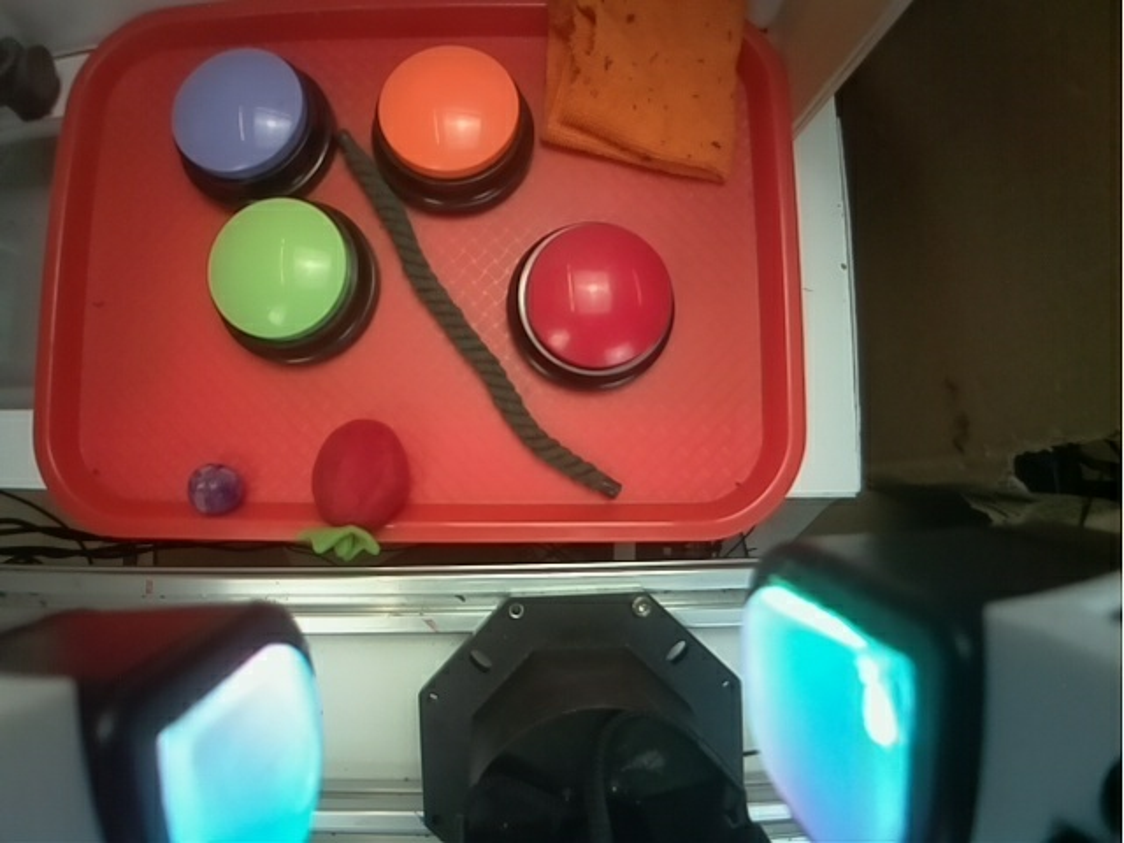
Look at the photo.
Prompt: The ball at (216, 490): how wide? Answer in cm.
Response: About 2.5 centimeters

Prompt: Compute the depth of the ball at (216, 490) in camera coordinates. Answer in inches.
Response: About 11.0 inches

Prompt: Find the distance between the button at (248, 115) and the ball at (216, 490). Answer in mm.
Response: About 192 millimeters

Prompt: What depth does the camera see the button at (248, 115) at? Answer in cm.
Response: About 28.6 centimeters

